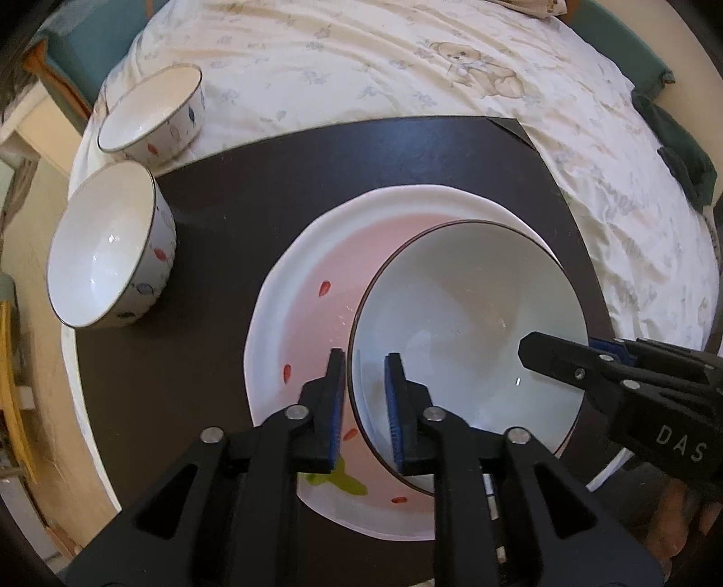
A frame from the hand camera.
| range to the spot at pixel (301, 467) | 6.3cm |
| farther from viewpoint the spot at pixel (505, 397) vs the spot at pixel (185, 112) | the spot at pixel (185, 112) |
| the spot at pixel (266, 488) range from camera | 4.7cm |
| the spot at pixel (585, 406) distance from lens | 17.5cm |
| camera depth of the spot at pixel (282, 171) | 19.3cm |
| depth at the spot at pixel (348, 300) | 15.4cm |
